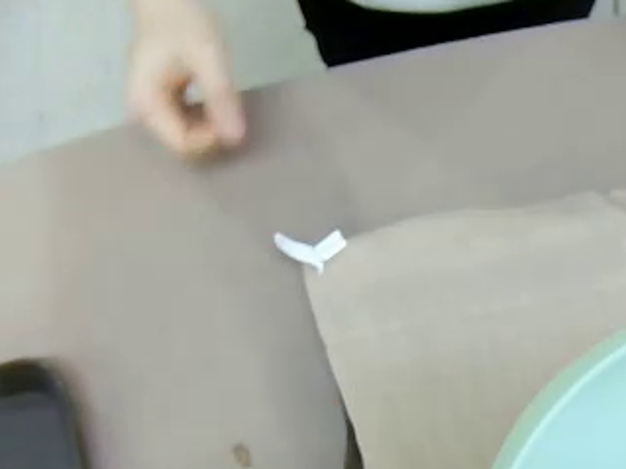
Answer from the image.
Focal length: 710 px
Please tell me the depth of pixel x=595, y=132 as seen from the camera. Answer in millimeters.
468
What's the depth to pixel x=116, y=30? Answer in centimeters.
147.6
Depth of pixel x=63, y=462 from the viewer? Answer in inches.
16.7
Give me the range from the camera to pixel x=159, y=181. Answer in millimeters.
471
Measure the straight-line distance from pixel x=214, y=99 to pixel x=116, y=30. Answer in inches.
46.2
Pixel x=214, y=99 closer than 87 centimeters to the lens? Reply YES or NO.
YES.
